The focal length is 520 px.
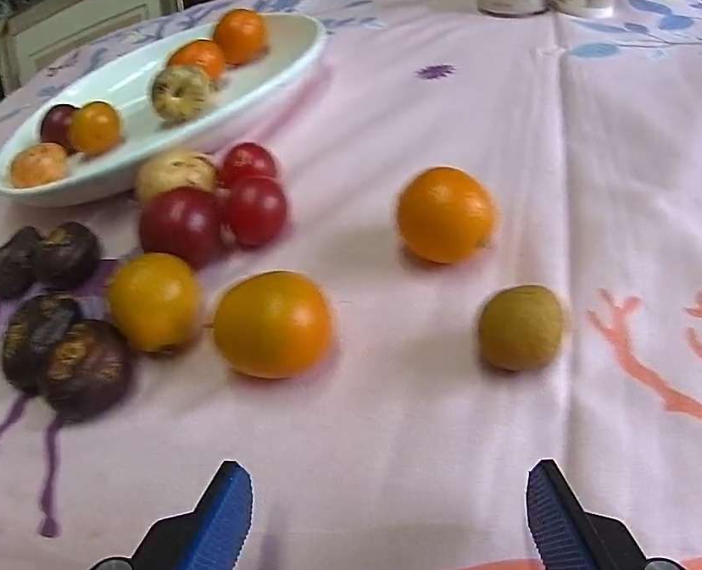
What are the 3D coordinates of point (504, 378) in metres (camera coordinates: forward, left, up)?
(0.157, -0.048, -0.029)

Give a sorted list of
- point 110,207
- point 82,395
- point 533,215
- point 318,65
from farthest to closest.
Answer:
point 318,65 → point 110,207 → point 533,215 → point 82,395

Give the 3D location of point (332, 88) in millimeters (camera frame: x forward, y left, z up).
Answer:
(331, 14, 131)

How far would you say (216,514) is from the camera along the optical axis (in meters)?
0.09

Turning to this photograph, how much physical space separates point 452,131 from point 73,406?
22.0cm

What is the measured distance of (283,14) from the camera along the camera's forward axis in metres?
0.38

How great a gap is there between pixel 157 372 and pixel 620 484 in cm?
16.5

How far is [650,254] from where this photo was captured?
17.6 centimetres

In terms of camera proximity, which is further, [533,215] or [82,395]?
[533,215]

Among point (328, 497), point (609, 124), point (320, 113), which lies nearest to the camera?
point (328, 497)

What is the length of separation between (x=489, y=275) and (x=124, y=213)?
0.660 feet

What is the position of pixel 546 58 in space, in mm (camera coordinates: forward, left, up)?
(314, -128, 157)

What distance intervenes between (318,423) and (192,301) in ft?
0.23

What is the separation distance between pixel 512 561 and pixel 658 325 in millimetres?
96

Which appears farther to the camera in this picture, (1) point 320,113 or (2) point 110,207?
(1) point 320,113

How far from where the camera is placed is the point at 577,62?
301 mm

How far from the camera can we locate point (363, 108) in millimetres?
303

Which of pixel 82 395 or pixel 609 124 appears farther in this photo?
pixel 609 124

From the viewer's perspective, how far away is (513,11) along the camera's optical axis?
390mm

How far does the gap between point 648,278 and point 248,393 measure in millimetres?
149

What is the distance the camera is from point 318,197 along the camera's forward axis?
244mm

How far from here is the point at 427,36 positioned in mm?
378

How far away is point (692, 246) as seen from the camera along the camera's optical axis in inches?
6.81
